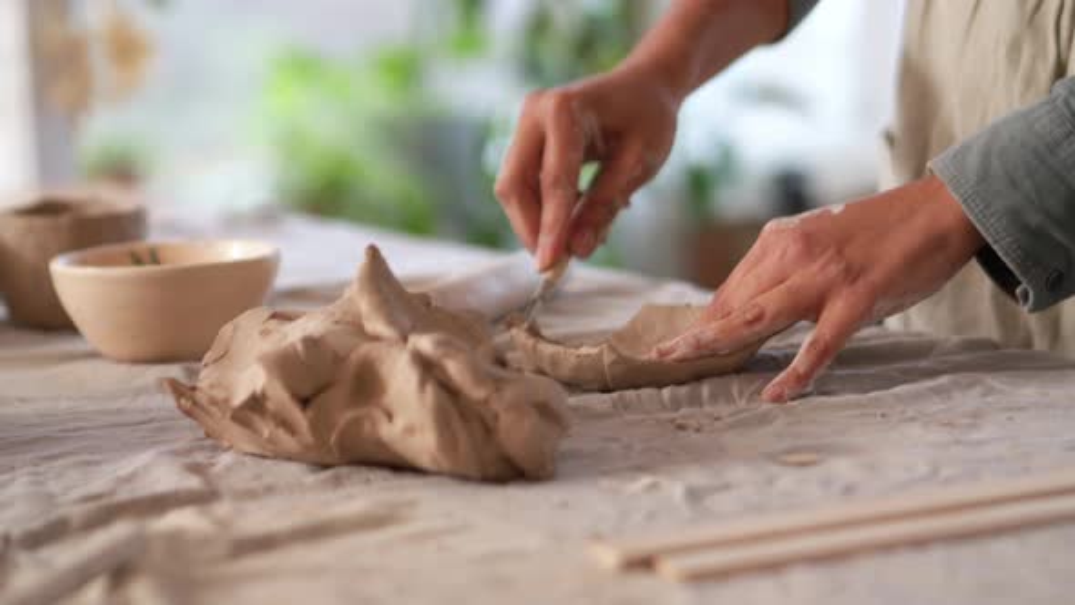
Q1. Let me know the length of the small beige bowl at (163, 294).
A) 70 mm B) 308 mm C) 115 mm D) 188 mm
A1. C

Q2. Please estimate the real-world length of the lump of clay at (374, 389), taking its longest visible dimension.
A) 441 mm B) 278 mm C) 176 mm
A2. C

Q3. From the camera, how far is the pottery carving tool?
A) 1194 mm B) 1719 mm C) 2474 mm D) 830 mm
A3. A

